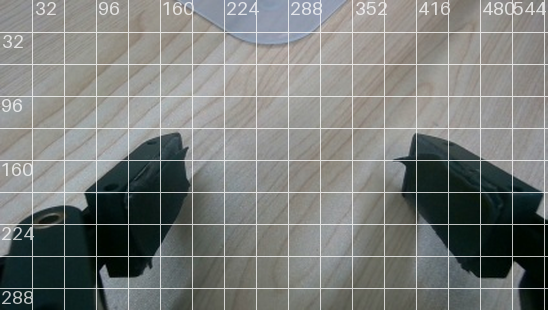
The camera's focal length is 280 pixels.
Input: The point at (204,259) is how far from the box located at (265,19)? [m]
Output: 0.112 metres
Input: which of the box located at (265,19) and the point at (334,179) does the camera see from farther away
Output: the box located at (265,19)
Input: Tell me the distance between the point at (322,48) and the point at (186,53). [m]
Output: 0.063 metres
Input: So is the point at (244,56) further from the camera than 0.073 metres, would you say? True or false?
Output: true
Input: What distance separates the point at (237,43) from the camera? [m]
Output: 0.132 metres
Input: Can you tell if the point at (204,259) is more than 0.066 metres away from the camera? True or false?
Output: true
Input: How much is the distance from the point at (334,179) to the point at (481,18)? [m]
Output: 0.119 metres
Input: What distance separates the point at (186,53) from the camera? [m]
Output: 0.129 metres
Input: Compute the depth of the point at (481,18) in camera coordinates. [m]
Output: 0.140 metres
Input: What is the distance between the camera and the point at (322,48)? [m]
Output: 0.131 metres
